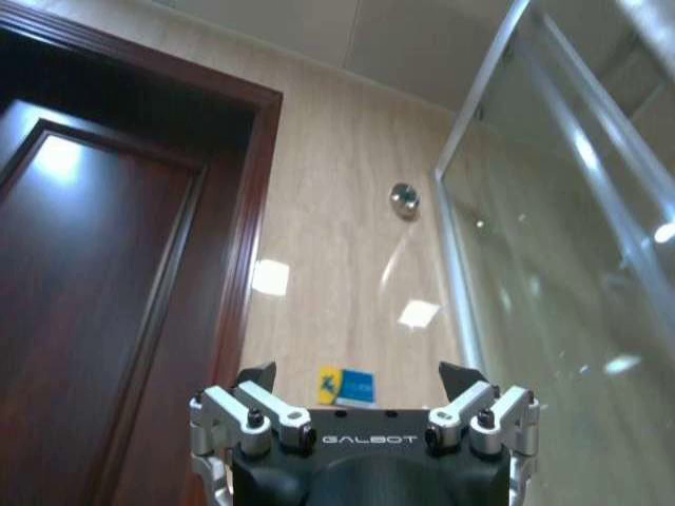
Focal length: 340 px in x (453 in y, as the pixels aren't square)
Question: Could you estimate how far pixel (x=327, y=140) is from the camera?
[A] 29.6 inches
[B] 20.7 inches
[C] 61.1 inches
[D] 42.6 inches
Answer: [D]

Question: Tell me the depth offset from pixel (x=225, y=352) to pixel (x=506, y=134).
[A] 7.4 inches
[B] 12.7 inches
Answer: [A]

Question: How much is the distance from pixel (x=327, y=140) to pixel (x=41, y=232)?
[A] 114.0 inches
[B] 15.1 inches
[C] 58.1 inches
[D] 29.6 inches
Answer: [D]

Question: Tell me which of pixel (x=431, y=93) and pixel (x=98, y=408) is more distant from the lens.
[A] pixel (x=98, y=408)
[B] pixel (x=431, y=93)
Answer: [B]

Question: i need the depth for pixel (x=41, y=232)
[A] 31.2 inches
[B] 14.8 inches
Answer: [A]

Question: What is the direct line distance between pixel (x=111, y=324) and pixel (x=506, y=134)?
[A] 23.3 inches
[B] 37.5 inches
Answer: [B]

